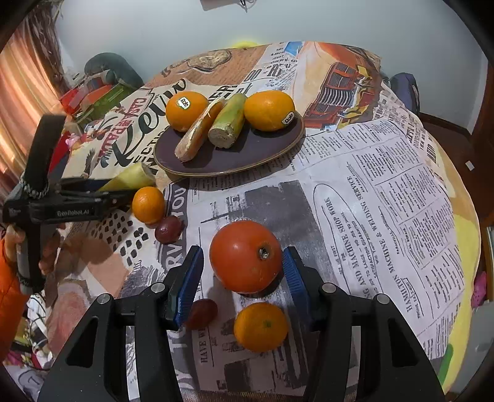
Query: If the newspaper-print cloth at 385,185 were pushed sideways toward the image's nearest edge, would it go right or left?
Result: right
Query: When the red tomato at 245,256 is pulled away from the dark red fruit at 168,228, which side of the red tomato at 245,256 goes first, left or right?
Result: right
Query: Which side should I shove the newspaper-print cloth at 385,185 from, right or left, so it slides out of the frame across the closer side edge?
Result: left
Query: If a robot mixed up left and right and fetched what it thought was the left one of the dark red fruit at 168,228 and the red tomato at 245,256 in this image, which would it bring, the dark red fruit at 168,228 or the red tomato at 245,256?
Result: the red tomato
Query: In OpenGL-style texture coordinates with v = 0 at the bottom of the image, which has the greater v, the dark red fruit at 168,228 or the pomelo segment?
Result: the pomelo segment
